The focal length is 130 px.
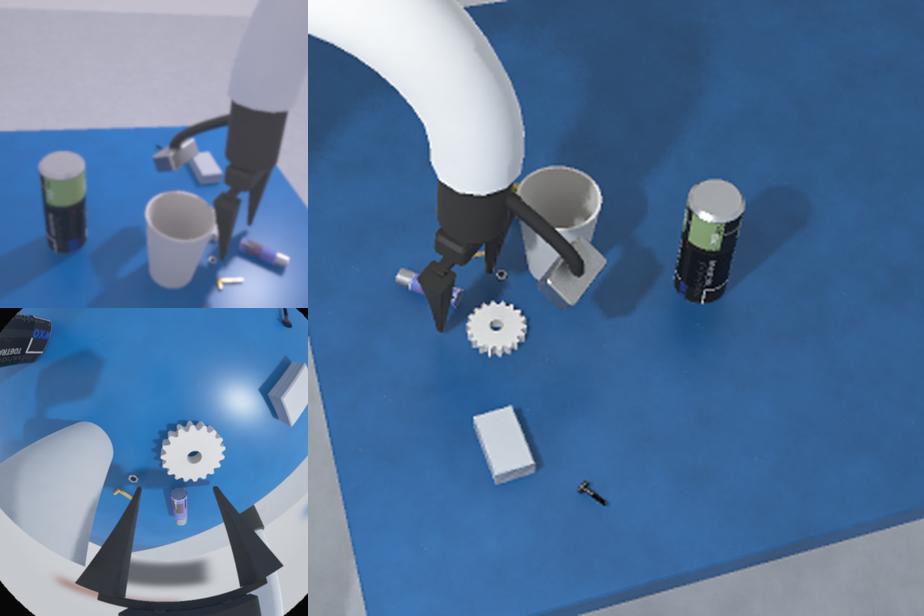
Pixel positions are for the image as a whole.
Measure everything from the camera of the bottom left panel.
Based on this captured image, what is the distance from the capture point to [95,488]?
7.3 centimetres

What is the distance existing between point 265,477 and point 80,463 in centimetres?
21.0

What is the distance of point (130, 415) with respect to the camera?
98mm

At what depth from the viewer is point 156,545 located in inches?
10.82

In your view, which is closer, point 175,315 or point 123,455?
point 175,315

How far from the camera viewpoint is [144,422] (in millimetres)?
101

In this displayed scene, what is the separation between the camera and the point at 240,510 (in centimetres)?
17.0

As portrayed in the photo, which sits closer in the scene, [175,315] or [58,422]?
[175,315]

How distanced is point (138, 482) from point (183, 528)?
0.14 m

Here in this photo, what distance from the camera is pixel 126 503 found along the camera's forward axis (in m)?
0.17

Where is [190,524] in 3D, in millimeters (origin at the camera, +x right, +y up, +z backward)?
(62, -109, -195)

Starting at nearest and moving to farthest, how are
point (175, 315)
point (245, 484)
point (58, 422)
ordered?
1. point (175, 315)
2. point (58, 422)
3. point (245, 484)

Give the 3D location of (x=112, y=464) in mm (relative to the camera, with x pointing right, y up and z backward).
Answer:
(-45, -3, -129)

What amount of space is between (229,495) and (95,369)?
207 mm

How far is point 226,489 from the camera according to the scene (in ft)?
0.46

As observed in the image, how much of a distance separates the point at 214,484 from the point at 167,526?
120 mm

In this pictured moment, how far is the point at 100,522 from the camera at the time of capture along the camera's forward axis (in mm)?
220
